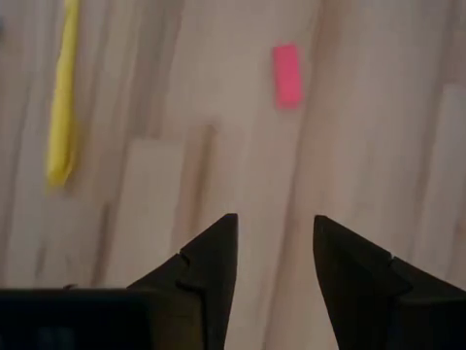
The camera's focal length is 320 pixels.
Query: Please give the three-axis offset from the jaws to the small pink rubber eraser.
Result: 19 mm to the right, 44 mm up and 180 mm forward
